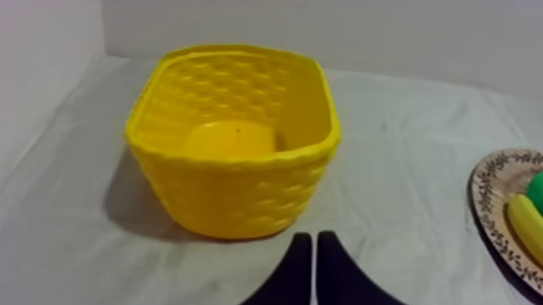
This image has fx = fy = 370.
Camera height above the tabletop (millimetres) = 285
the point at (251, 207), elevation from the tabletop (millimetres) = 58
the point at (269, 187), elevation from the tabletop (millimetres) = 83
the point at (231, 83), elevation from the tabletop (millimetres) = 62
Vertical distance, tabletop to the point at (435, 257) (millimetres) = 0
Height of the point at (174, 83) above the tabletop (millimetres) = 79
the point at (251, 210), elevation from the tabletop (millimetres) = 54
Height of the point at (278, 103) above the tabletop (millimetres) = 40
